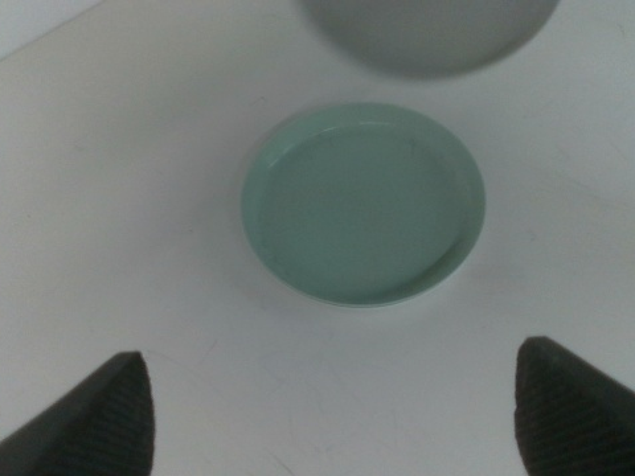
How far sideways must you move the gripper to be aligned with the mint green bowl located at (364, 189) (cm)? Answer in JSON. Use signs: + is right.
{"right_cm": 3.4}
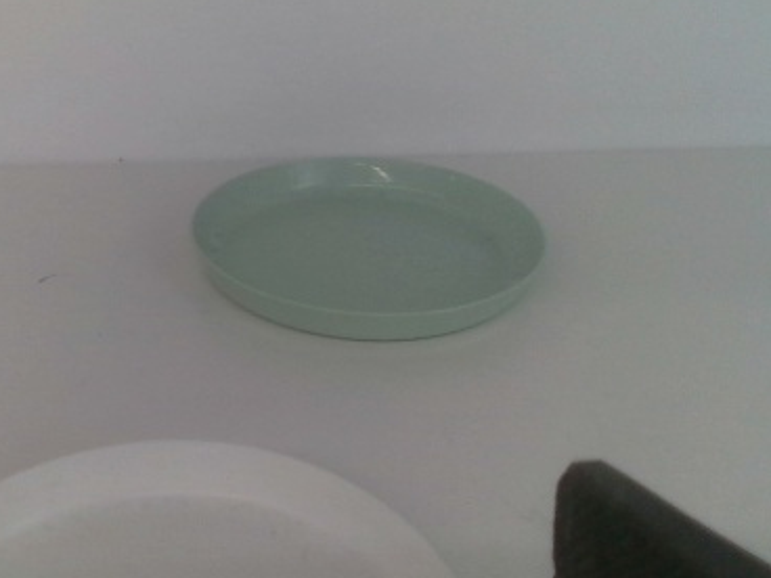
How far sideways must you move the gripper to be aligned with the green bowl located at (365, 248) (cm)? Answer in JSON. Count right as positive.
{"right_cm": 6.7}
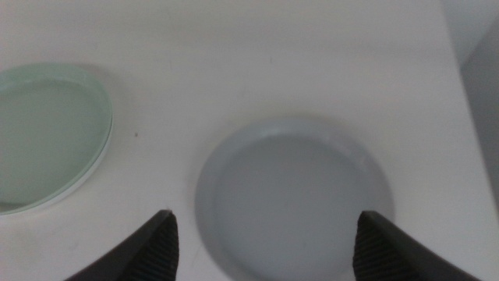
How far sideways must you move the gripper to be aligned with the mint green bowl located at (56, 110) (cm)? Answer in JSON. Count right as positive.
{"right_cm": -22.4}
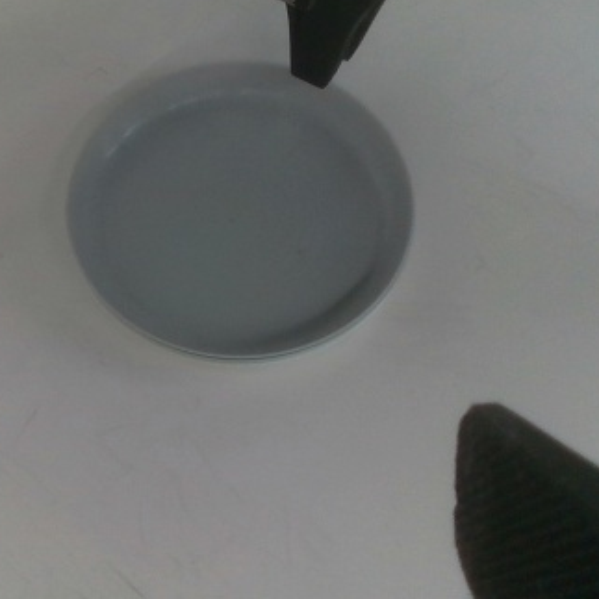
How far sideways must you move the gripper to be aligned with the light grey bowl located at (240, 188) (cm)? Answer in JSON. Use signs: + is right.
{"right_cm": 3.2}
